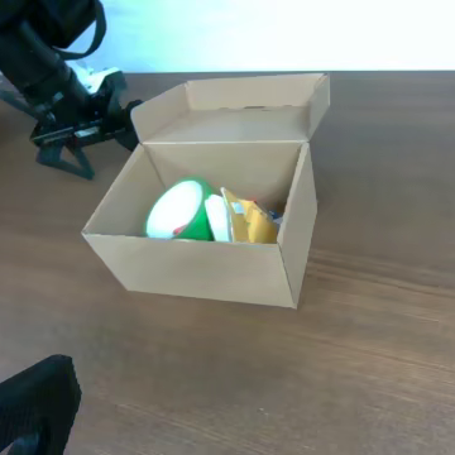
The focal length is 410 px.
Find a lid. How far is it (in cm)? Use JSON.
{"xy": [264, 108], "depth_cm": 53.7}
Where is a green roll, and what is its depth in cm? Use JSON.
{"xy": [177, 216], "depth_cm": 40.8}
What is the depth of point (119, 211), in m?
0.431
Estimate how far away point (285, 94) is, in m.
0.527
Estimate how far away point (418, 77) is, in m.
0.639
